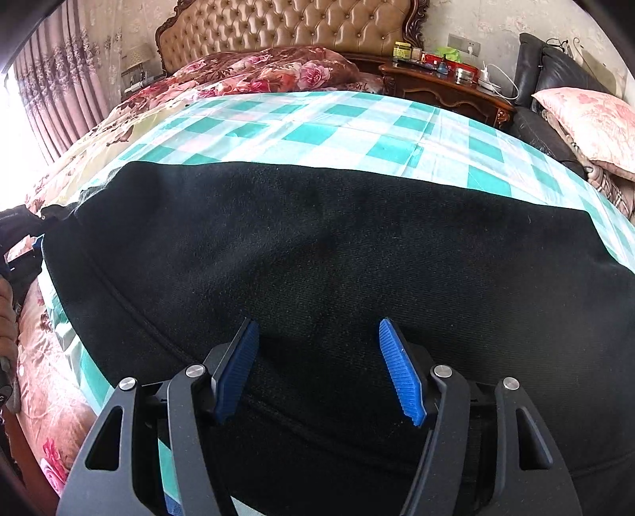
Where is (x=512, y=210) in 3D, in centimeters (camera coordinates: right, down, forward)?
(15.7, -4.3, 15.0)

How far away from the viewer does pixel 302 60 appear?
0.786m

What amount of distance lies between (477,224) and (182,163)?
1.155 ft

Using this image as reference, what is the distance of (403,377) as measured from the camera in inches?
3.24

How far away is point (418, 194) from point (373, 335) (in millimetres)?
108

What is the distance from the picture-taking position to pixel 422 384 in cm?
6.9

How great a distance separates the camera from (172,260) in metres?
0.156

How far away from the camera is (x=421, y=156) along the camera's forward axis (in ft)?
0.807

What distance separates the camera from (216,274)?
146 mm

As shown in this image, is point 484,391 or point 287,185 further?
point 287,185

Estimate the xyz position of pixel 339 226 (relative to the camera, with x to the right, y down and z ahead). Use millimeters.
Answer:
(13, -24, 160)

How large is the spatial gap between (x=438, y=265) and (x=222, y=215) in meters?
0.158

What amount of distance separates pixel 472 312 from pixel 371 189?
0.357 ft

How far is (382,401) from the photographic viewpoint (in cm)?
9.9

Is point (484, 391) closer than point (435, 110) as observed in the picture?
Yes

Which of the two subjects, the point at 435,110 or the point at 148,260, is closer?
the point at 148,260

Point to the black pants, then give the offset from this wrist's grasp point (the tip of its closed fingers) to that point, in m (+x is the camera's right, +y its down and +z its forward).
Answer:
[337,253], offset (0.009, -0.042, 0.019)

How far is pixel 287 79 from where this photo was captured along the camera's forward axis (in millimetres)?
667
